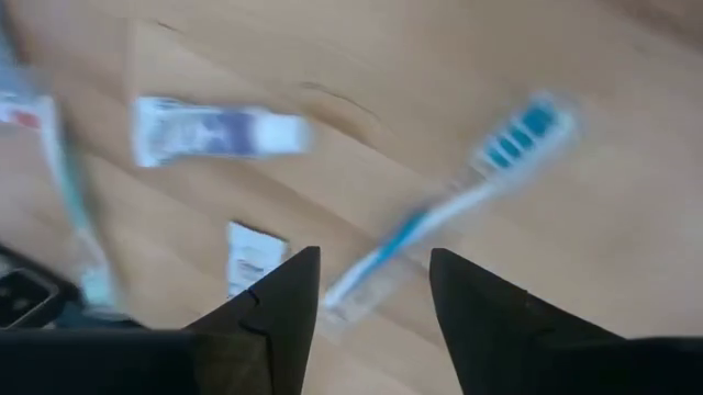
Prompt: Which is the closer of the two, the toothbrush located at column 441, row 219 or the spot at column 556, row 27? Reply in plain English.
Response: Checking the toothbrush located at column 441, row 219 against the spot at column 556, row 27, the one with less depth is the spot at column 556, row 27.

